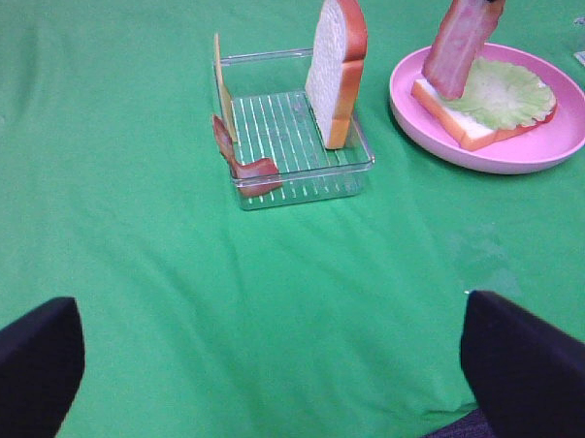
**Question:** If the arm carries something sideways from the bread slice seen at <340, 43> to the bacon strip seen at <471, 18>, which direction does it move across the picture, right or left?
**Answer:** Right

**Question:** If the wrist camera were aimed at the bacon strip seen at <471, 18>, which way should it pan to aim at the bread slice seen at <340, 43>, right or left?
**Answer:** Left

